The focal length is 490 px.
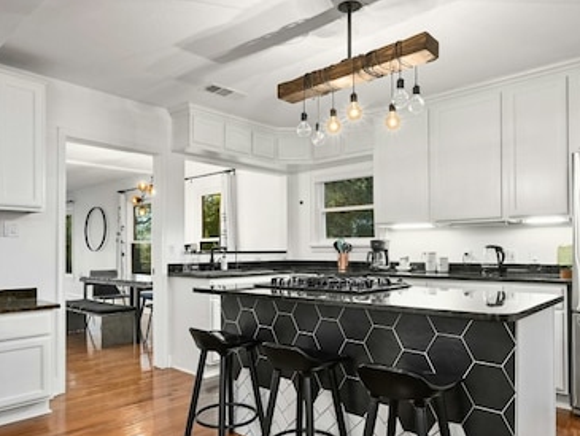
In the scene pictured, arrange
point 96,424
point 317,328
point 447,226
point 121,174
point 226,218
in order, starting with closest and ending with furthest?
point 317,328 < point 96,424 < point 447,226 < point 226,218 < point 121,174

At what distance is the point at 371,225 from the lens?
5.63m

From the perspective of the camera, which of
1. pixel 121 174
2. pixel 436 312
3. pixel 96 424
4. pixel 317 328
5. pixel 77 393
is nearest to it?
pixel 436 312

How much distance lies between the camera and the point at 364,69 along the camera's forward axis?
2.68m

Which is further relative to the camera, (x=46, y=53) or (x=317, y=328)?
(x=46, y=53)

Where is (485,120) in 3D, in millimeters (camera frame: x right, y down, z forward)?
(1674, -824, 4347)

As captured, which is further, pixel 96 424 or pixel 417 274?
pixel 417 274

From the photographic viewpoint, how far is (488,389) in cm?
200

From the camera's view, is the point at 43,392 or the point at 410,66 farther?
the point at 43,392

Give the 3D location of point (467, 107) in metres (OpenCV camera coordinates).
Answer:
(1.56, -0.95, 4.45)

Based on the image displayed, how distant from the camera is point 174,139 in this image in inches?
198

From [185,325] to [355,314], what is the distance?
2693 mm

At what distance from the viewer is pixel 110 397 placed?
12.7 ft

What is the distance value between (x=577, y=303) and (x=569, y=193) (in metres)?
0.90

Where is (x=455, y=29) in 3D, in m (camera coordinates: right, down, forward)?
(1.08, -1.21, 3.35)

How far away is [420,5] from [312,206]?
131 inches

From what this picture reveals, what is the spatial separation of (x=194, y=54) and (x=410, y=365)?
268 centimetres

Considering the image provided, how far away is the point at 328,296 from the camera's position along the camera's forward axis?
97.9 inches

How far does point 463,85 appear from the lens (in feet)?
14.4

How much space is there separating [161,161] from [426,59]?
123 inches

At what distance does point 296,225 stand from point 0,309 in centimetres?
361

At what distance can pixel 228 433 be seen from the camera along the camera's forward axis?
311cm

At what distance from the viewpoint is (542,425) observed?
220cm
